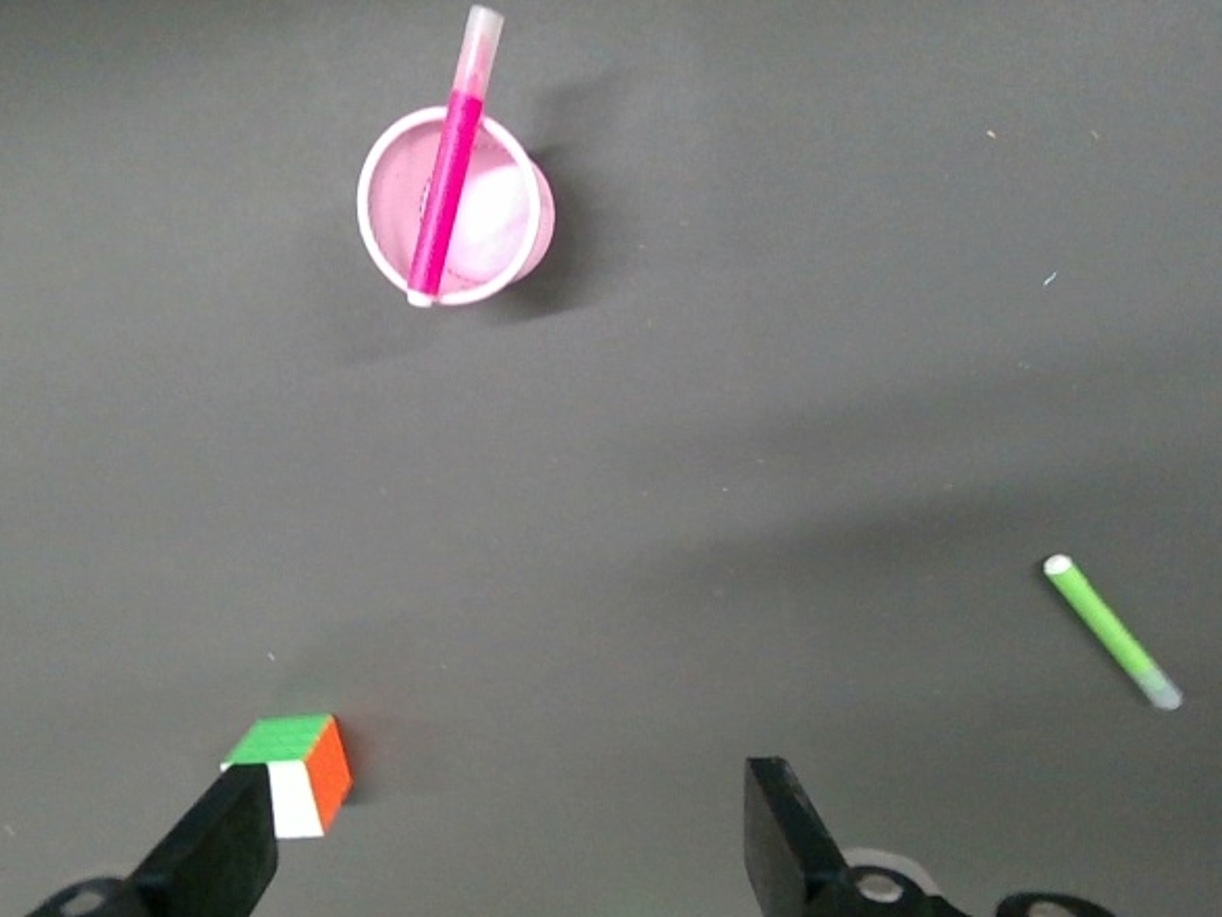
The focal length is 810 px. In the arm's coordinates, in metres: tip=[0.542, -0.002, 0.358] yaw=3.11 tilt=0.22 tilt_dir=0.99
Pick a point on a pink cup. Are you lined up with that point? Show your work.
Pink cup: at (503, 223)
Spot straight below the gripper: (611, 451)
Offset right in the picture ≈ -0.062 m
Offset up in the picture ≈ 0.139 m
Picture right, in the arm's axes = (cos(yaw), sin(yaw)) = (cos(3.11), sin(3.11)) = (-1.000, 0.032)
Picture up, in the arm's axes = (-sin(yaw), cos(yaw)) = (-0.032, -1.000)
Move = offset right × picture right + offset up × picture up = -0.062 × (-1.000, 0.032) + 0.139 × (-0.032, -1.000) = (0.058, -0.141) m
Goal = tip + move = (0.542, -0.002) + (0.058, -0.141) = (0.600, -0.143) m
Length of the move = √(0.058² + (-0.141)²) = 0.152 m
Lined up (within 0.02 m)? 0.152 ≥ 0.02, so no
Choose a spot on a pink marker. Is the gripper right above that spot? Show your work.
Pink marker: at (447, 161)
Spot straight below the gripper: (611, 451)
Offset right in the picture ≈ -0.067 m
Offset up in the picture ≈ 0.159 m
Picture right, in the arm's axes = (cos(yaw), sin(yaw)) = (cos(3.11), sin(3.11)) = (-1.000, 0.032)
Picture up, in the arm's axes = (-sin(yaw), cos(yaw)) = (-0.032, -1.000)
Move = offset right × picture right + offset up × picture up = -0.067 × (-1.000, 0.032) + 0.159 × (-0.032, -1.000) = (0.062, -0.161) m
Goal = tip + move = (0.542, -0.002) + (0.062, -0.161) = (0.604, -0.163) m
Length of the move = √(0.062² + (-0.161)²) = 0.173 m
Lined up (within 0.02 m)? 0.173 ≥ 0.02, so no
